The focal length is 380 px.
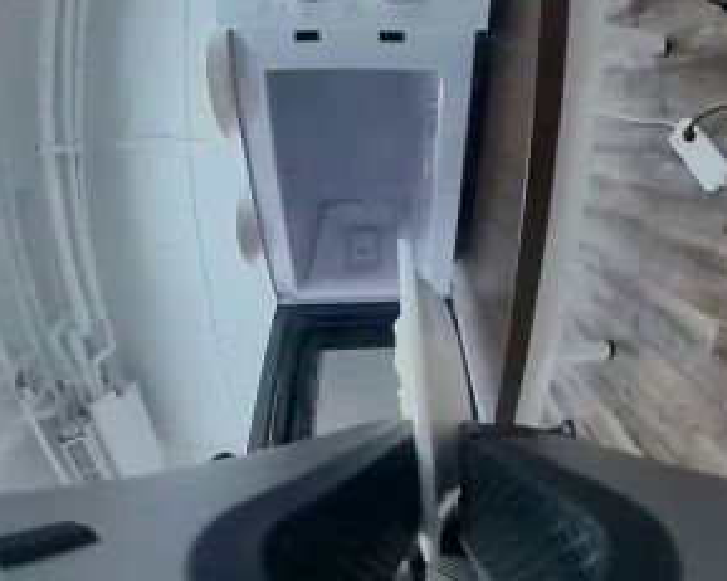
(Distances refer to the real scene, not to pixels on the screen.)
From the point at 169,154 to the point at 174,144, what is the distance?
7.7 centimetres

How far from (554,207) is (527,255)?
4.6 cm

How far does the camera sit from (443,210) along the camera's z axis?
421mm

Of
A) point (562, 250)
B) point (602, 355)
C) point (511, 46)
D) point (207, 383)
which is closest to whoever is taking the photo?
point (511, 46)

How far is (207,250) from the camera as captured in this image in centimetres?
261.1

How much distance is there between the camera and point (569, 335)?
156.9 cm

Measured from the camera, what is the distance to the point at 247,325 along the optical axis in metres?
2.837

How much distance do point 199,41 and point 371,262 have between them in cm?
234.2

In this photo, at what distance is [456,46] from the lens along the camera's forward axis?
30.0 cm

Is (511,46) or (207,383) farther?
(207,383)

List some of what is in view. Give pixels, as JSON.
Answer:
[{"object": "plate", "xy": [421, 350]}]

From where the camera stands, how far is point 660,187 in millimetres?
889

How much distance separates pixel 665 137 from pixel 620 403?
0.966 metres

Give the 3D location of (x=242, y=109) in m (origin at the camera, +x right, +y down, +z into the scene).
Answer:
(-0.125, -0.175, 0.350)

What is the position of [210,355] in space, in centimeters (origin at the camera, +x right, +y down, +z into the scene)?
(-119.0, 51.7, 295.5)

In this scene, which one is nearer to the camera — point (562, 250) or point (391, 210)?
point (562, 250)

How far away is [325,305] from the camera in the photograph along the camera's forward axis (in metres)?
0.499

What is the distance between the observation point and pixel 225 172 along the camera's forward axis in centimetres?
238.7
